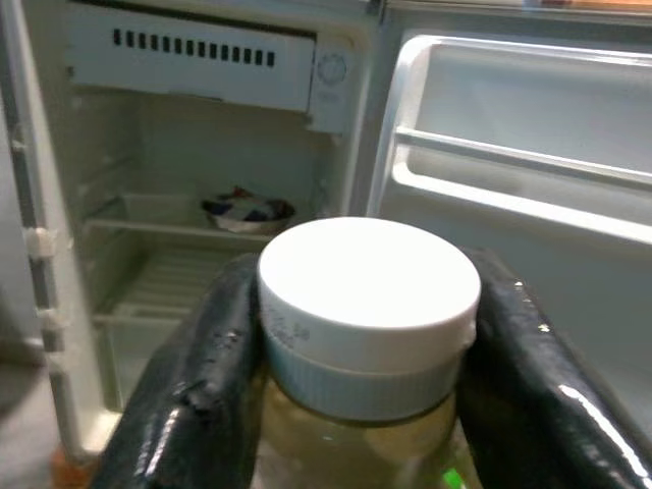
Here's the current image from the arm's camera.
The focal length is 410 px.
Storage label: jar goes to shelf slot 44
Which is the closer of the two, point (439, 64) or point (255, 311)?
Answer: Point (255, 311).
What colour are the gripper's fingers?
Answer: Black.
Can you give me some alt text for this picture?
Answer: A gripper holds a capped jar in front of an open, nearly empty fridge.
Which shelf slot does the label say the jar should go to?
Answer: Slot 44.
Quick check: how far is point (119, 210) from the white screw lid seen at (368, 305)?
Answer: Roughly 69.6 centimeters.
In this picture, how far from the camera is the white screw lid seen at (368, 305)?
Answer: Roughly 6.1 centimeters.
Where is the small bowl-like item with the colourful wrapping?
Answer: It is on a shelf inside the open fridge.
